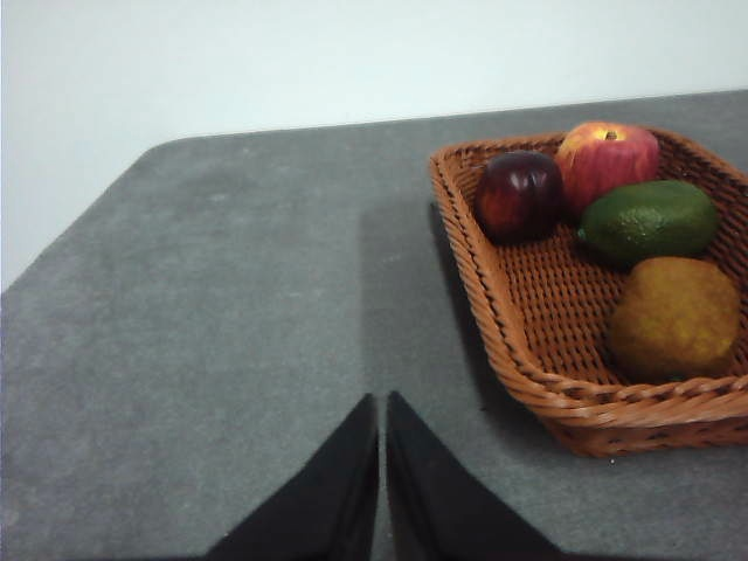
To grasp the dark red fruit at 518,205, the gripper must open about 5.9 centimeters.
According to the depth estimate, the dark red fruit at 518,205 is 35.6 centimeters from the camera.
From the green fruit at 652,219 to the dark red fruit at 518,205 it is 8.1 centimeters.
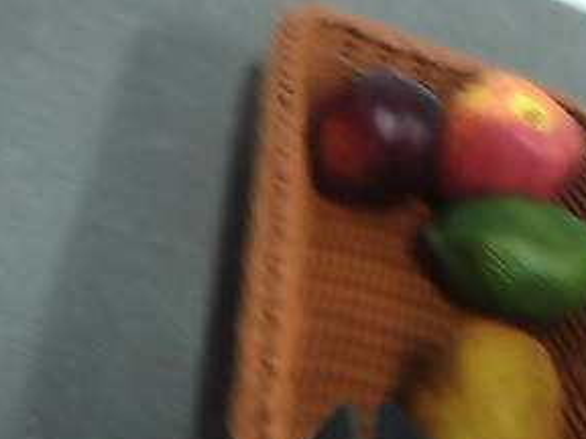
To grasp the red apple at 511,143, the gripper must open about 6.7 centimeters.
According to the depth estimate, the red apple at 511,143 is 42.2 centimeters from the camera.
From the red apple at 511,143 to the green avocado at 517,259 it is 6.0 centimeters.
